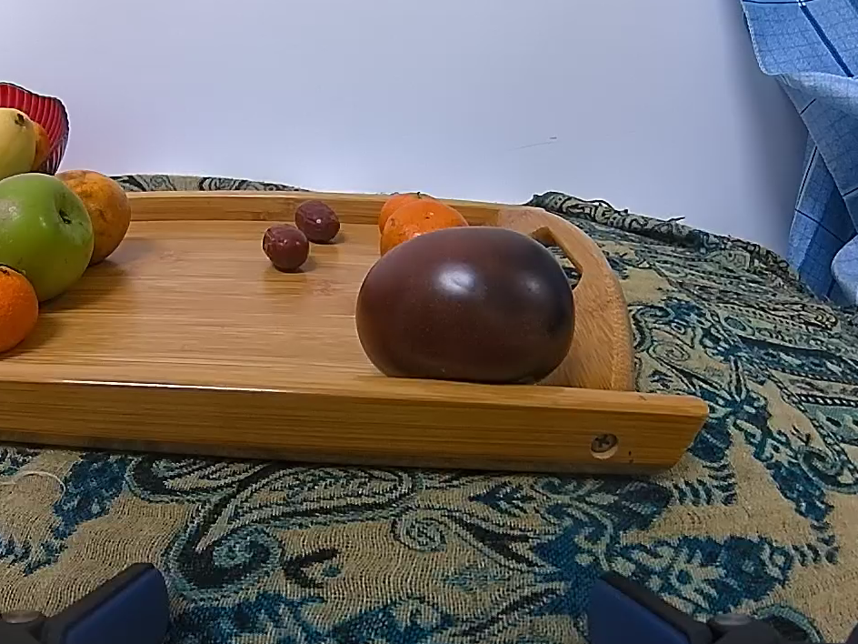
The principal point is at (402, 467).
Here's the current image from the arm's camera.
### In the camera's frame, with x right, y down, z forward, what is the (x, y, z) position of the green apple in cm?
[-14.4, -7.8, 24.0]

